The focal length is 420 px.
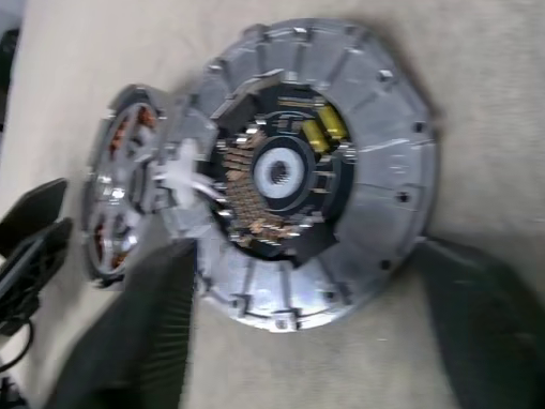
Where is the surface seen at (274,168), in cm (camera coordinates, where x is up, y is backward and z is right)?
(1.1, -13.2, 0.1)

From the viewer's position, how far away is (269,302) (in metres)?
0.13

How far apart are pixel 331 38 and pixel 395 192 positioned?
0.162 feet

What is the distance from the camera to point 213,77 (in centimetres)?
15.2

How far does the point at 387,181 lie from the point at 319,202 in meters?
0.02

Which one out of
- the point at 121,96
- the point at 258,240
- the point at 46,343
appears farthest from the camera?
the point at 46,343

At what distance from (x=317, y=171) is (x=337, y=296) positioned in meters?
0.04

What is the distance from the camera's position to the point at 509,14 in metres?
0.10

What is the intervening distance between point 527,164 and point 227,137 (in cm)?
9.0

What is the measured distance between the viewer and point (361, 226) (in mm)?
112

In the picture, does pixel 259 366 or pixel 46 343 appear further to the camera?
pixel 46 343

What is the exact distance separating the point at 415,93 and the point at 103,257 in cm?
16.1

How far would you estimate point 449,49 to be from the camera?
4.13 inches

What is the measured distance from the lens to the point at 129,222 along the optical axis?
0.613ft

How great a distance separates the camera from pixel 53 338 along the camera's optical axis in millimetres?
289

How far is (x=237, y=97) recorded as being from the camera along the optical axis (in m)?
0.14

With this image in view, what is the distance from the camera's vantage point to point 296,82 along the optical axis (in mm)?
130

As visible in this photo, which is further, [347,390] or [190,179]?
[190,179]

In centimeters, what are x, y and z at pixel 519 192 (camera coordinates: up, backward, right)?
(0.3, -9.0, 5.2)

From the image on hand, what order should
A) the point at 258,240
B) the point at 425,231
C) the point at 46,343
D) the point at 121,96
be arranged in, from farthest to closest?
1. the point at 46,343
2. the point at 121,96
3. the point at 258,240
4. the point at 425,231

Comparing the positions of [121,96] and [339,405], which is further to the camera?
[121,96]

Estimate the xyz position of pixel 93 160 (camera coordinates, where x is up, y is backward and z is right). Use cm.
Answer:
(2.3, -21.8, -9.4)

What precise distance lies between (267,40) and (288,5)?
0.085ft
